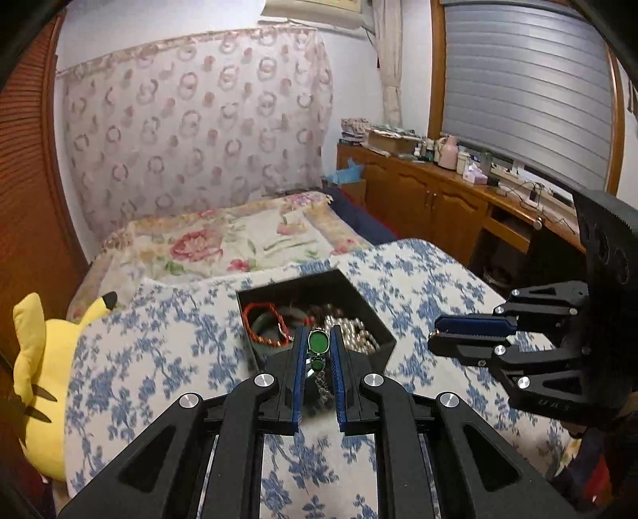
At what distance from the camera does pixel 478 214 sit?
1.12 metres

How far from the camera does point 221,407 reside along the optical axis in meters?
0.07

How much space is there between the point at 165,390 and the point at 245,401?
22.2 cm

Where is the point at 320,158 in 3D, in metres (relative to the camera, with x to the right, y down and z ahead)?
(0.015, -1.022, 2.060)

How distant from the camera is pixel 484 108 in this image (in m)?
1.16

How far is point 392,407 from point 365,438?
16.8 cm

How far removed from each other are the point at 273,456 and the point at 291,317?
0.532 feet

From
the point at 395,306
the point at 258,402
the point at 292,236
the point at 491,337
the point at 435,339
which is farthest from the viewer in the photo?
the point at 292,236

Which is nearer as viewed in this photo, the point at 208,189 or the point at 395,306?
the point at 395,306

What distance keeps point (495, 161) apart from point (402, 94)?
3.382ft

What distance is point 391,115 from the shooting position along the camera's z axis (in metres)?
1.75

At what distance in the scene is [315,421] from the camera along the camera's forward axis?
0.20 meters

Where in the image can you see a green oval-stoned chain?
(318, 342)

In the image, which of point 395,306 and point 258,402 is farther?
point 395,306

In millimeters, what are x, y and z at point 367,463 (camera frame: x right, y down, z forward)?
(43, 170, 166)

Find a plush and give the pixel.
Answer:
(43, 383)

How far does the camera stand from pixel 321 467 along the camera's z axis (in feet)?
0.54

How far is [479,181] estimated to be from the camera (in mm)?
1174

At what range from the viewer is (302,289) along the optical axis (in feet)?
0.97
